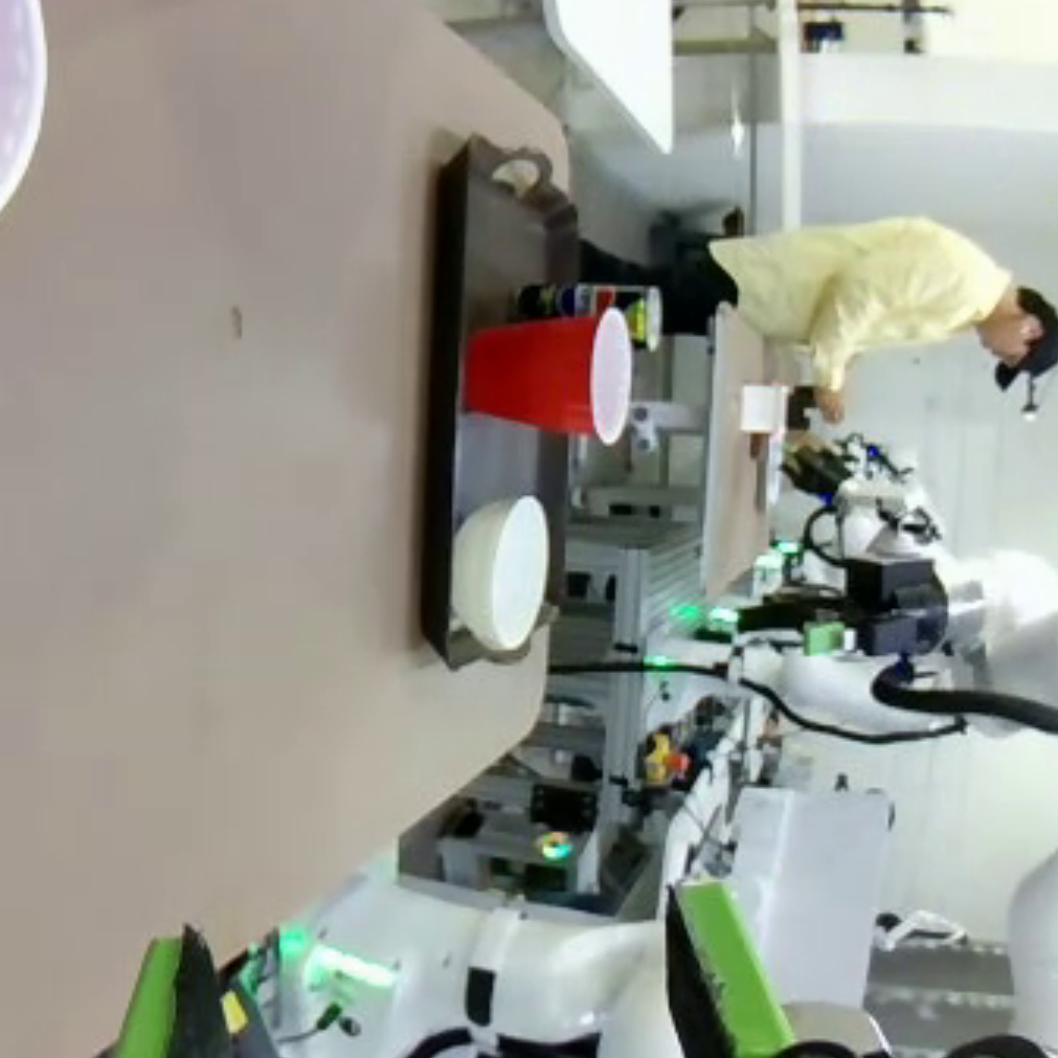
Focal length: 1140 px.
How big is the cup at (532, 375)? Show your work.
Physical span ≈ 12.6 cm
Edges: (466, 375), (629, 375)
Apparent span = 629 - 466 = 163 px
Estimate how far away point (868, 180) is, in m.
4.15
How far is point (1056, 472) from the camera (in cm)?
404.0
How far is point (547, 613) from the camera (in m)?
1.04
